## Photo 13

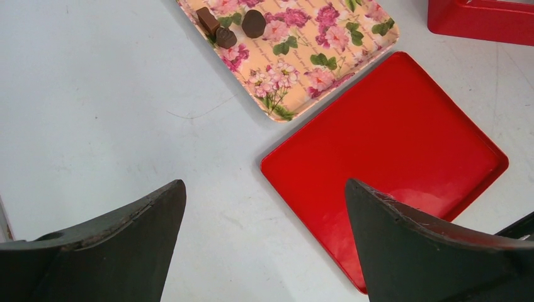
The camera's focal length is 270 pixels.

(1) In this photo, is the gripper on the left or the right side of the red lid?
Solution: left
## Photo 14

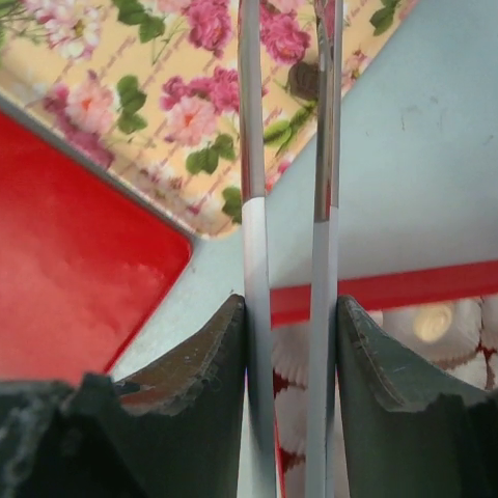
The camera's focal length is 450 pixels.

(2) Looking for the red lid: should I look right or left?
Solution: left
